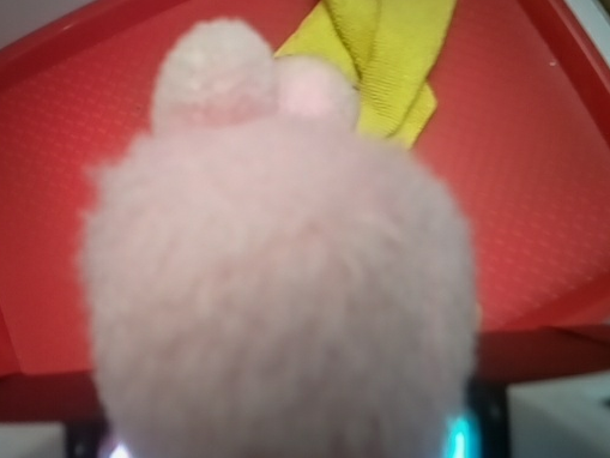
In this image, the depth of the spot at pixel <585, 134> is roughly 25.6 cm.
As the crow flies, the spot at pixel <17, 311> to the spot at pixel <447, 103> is 30.6 cm.
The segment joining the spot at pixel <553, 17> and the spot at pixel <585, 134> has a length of 8.3 cm.
